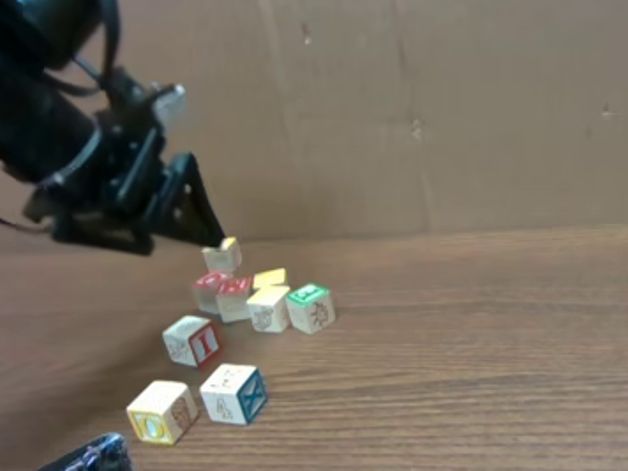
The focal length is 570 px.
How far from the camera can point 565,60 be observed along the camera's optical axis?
515mm

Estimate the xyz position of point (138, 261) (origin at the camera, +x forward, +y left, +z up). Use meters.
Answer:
(0.763, 0.216, -0.034)

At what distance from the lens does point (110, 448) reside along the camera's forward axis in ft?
0.306

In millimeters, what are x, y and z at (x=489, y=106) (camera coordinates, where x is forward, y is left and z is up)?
(561, -177, 130)

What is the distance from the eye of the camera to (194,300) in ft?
2.026

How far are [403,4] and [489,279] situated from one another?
279 millimetres

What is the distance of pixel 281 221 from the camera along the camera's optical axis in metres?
0.717

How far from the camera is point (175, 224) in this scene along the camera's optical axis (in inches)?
16.46

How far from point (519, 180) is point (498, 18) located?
162mm

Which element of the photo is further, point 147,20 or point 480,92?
point 147,20

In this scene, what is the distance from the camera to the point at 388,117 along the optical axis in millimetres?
608

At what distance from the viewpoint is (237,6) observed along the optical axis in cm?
62.6

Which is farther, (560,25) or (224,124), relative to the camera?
(224,124)

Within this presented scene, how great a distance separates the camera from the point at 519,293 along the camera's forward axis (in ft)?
1.577

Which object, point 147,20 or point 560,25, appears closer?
point 560,25

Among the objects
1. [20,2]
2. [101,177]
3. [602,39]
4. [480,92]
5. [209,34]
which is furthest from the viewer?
[209,34]

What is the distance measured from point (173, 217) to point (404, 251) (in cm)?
27.8

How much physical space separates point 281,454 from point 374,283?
0.228 meters

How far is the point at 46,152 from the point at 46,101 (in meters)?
0.031

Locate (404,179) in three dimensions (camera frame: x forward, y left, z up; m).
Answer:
(0.629, -0.102, 0.062)

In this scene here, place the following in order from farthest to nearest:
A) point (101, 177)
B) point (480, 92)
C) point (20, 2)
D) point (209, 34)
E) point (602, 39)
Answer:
point (209, 34) → point (480, 92) → point (602, 39) → point (101, 177) → point (20, 2)

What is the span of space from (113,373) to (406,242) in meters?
0.318

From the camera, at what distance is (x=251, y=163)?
70.0cm
